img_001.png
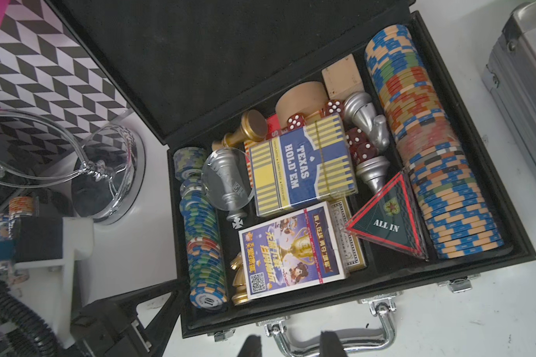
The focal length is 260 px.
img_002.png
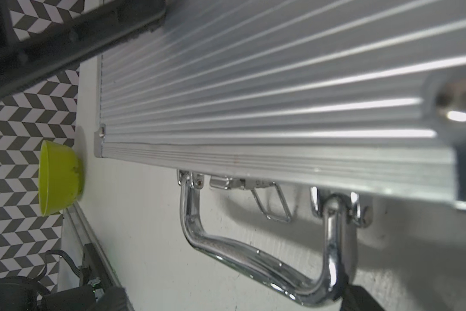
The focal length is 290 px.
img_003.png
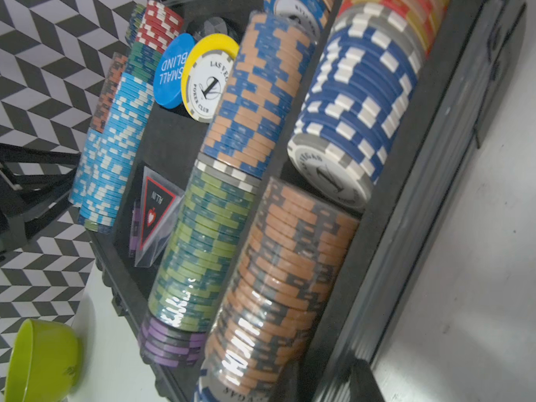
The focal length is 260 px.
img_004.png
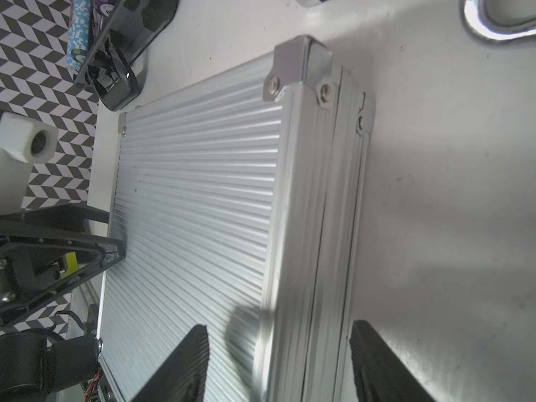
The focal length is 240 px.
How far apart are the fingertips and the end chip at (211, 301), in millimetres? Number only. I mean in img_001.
161
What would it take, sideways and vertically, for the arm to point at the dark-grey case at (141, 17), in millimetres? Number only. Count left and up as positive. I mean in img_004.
(150, 140)
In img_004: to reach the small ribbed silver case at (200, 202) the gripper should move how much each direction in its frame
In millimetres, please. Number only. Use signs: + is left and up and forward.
(33, 27, 49)
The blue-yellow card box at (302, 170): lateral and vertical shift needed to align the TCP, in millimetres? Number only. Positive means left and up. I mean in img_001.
(-27, 9)
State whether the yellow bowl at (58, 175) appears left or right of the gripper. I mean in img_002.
left
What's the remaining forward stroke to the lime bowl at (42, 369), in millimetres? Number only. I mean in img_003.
136
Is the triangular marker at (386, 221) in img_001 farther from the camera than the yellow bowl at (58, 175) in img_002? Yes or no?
no
